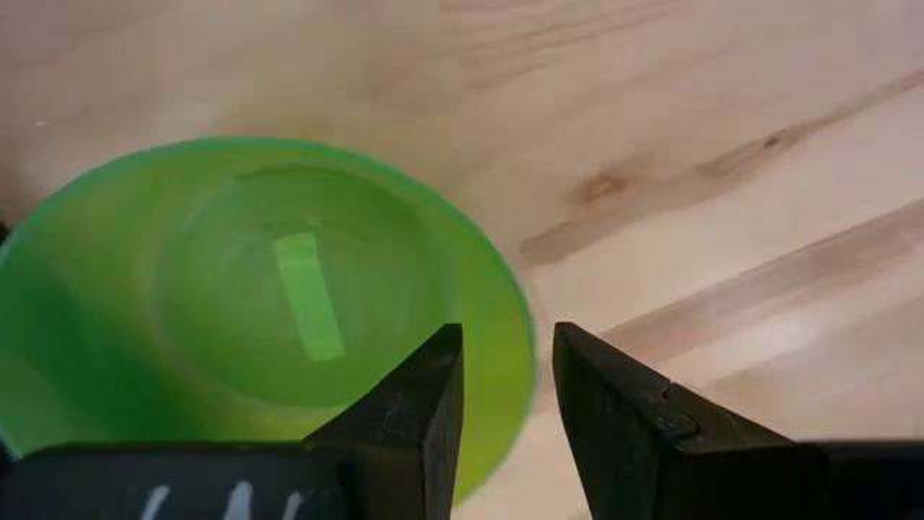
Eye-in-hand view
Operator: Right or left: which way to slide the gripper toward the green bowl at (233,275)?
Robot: left
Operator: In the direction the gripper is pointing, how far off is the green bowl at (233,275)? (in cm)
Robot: 2.5
